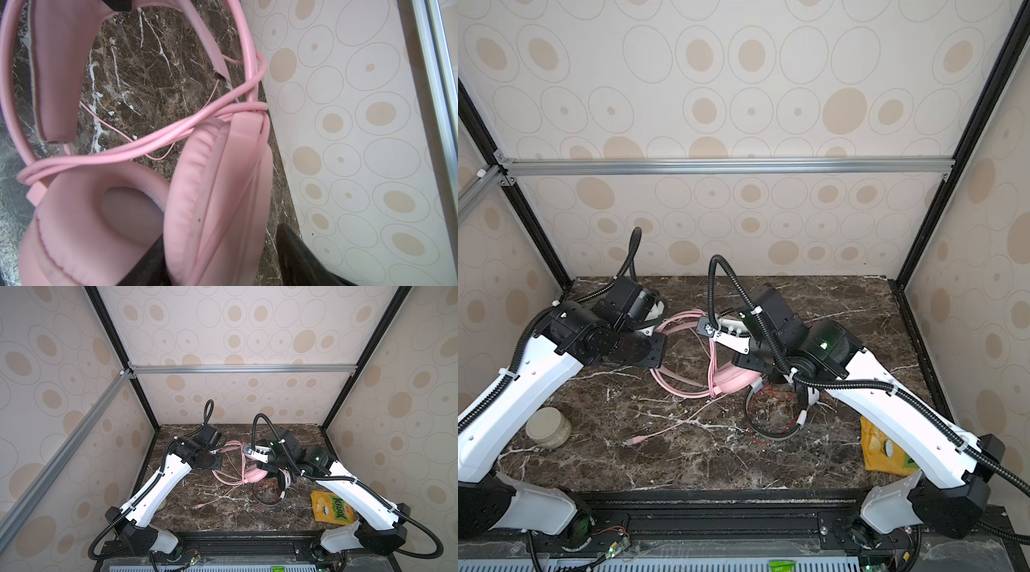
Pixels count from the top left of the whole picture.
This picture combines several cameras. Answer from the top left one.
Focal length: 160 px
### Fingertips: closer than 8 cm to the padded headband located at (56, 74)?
No.

